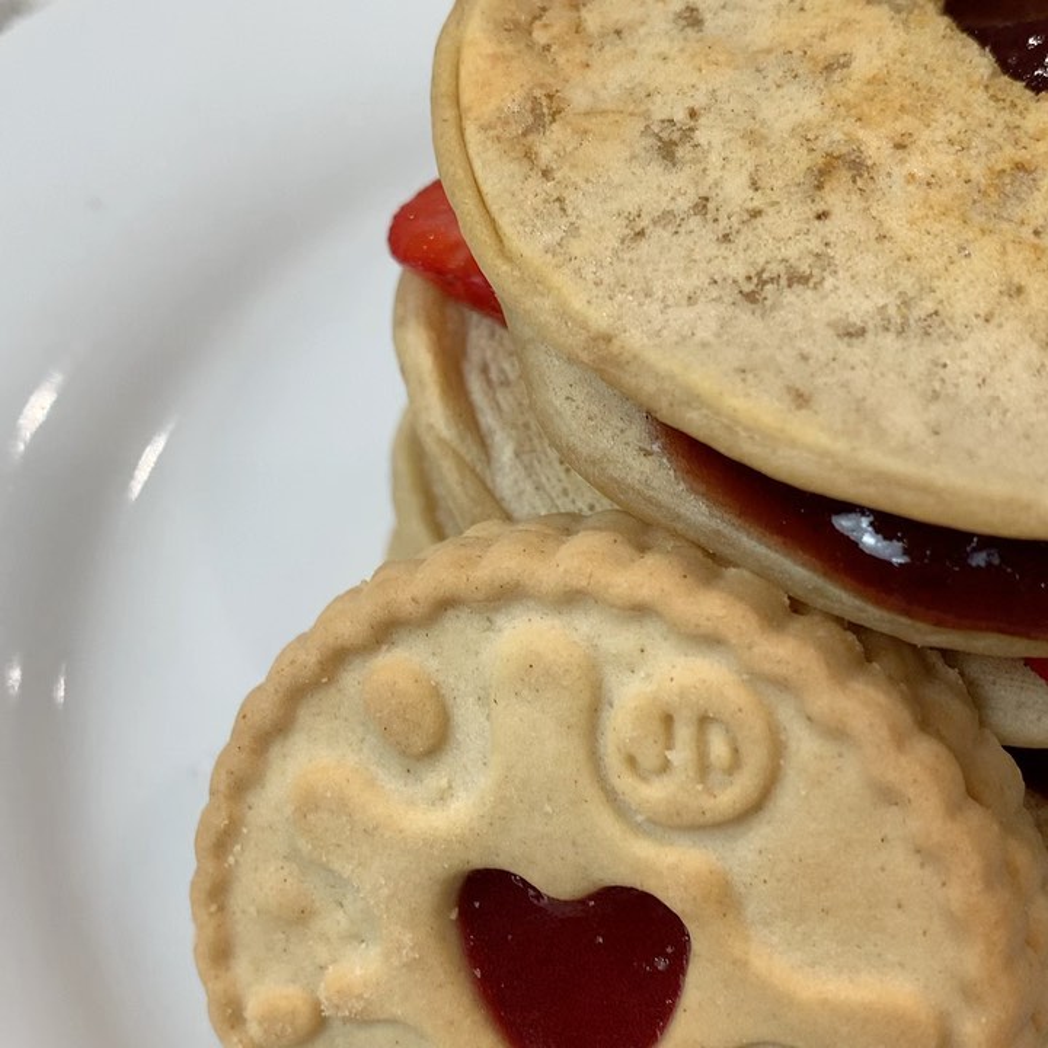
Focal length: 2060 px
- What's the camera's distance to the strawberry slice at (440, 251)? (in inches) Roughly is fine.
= 6
